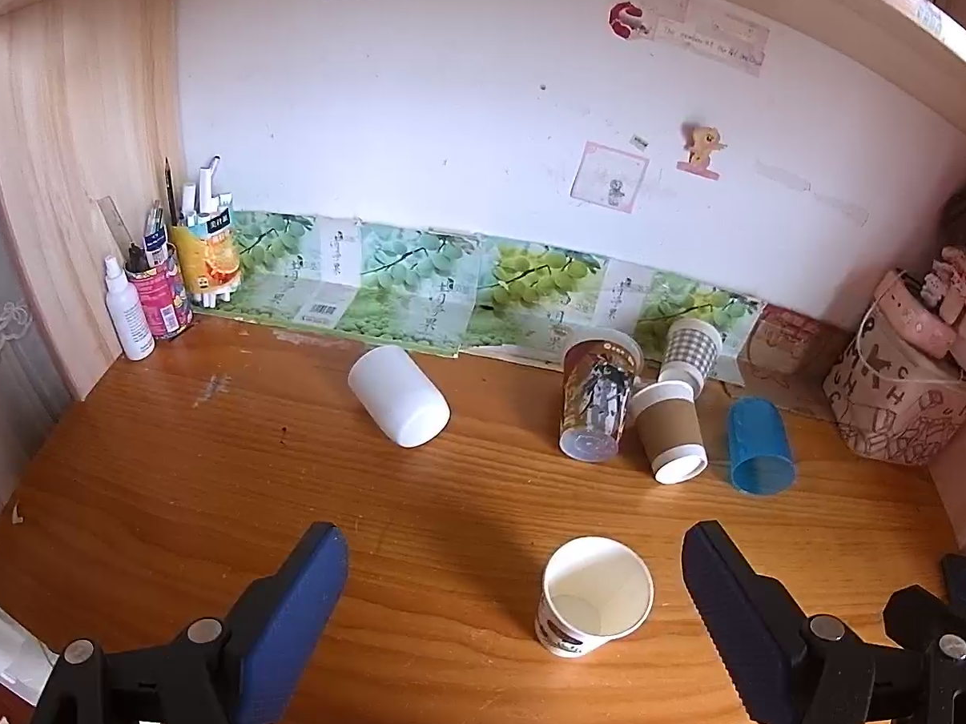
Prompt: Moving a pointer leftward across the image, is the white plastic cup at [408, 408] reached after the blue cup at [746, 422]?
A. no
B. yes
Response: B

Prompt: Suppose this picture is shown in an ordinary, unmirrored preview. Does the white paper cup at [599, 589] appear on the right or left side of the blue cup at [746, 422]?
A. left
B. right
Response: A

Prompt: In top-left-origin pixel coordinates, would checking whether the y of the blue cup at [746, 422] is below the y of the white paper cup at [599, 589] numerically return true?
A. yes
B. no
Response: A

Prompt: Suppose the camera faces due south. Is the white paper cup at [599, 589] on the east or west side of the white plastic cup at [408, 408]?
A. west
B. east
Response: A

Prompt: Starting a slow downward pan at the top of the picture, which would a viewer see before the other: the white paper cup at [599, 589] or the white plastic cup at [408, 408]?
A. the white plastic cup
B. the white paper cup
Response: A

